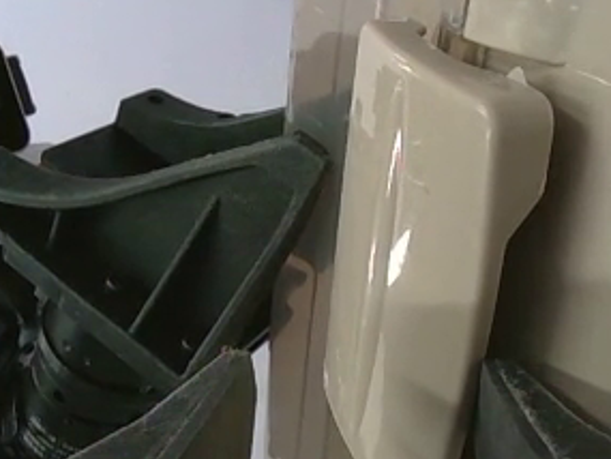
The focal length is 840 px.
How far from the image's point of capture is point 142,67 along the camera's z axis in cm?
65.7

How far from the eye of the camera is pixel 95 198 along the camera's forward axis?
24.7cm

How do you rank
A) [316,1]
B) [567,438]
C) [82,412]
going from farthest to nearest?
1. [82,412]
2. [316,1]
3. [567,438]

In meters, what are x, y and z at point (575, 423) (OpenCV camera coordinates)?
(0.034, 0.025, 0.104)

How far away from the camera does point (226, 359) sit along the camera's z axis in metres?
0.141

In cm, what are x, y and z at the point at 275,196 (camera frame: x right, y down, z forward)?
(-0.8, -0.9, 22.8)

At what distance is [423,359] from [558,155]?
0.137 ft

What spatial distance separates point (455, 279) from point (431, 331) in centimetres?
1.2

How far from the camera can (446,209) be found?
0.131 m

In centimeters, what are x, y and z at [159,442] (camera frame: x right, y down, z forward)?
(-1.7, 2.5, 10.0)

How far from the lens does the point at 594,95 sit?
0.378ft

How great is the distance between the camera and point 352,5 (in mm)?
205

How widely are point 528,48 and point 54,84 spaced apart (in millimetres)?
594

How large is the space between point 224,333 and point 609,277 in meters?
0.142

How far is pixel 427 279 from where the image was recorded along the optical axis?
0.450 feet

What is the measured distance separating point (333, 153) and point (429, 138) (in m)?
0.090

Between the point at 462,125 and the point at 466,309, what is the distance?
0.094ft

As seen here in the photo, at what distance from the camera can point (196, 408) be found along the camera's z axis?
113 millimetres

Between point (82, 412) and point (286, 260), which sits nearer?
point (286, 260)

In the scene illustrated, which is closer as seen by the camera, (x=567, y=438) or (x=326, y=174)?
(x=567, y=438)

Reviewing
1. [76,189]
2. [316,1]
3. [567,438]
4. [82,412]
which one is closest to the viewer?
[567,438]

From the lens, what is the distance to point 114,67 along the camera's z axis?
660mm
